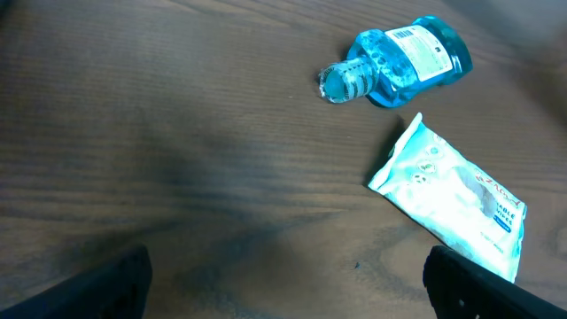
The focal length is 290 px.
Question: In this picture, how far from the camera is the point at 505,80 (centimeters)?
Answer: 36.9 centimeters

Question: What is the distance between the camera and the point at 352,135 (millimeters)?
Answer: 241 millimeters

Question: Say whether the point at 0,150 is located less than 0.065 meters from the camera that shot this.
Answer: No

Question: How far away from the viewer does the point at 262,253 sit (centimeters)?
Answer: 17.6 centimeters

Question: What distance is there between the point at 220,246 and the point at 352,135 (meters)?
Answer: 0.139 meters

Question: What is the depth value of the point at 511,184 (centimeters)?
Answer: 28.3 centimeters

